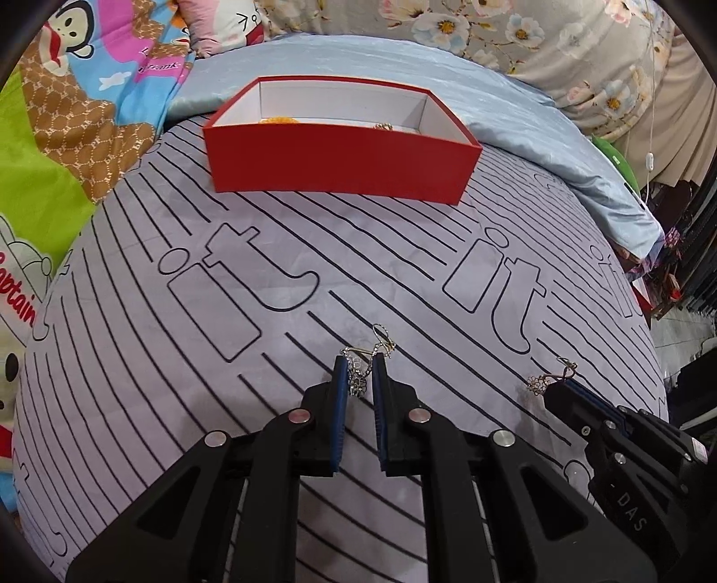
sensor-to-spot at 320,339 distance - 6.1 inches.
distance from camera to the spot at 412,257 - 7.7 inches.
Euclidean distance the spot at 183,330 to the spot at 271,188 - 5.5 inches.
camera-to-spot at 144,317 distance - 5.5 inches.
